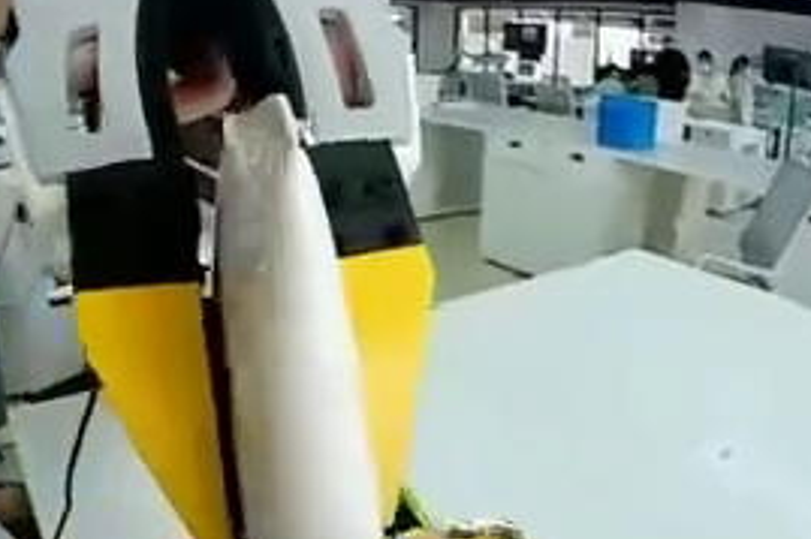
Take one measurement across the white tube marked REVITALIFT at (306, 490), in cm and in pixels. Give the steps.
Physical size ≈ 1.9 cm
Opposite edges: (243, 495), (379, 485)
Size in the image = √((379 − 243)² + (495 − 485)²) = 136 px
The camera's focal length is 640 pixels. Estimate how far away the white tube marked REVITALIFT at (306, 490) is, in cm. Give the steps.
Distance from the camera = focal length × physical size ÷ size in the image = 640 × 1.9 ÷ 136 = 8.9 cm
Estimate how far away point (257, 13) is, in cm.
11.9
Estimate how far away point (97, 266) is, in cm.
9.5
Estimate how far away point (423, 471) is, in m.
0.55
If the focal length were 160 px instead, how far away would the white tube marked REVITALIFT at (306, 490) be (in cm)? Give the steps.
Distance from the camera = focal length × physical size ÷ size in the image = 160 × 1.9 ÷ 136 = 2.2 cm
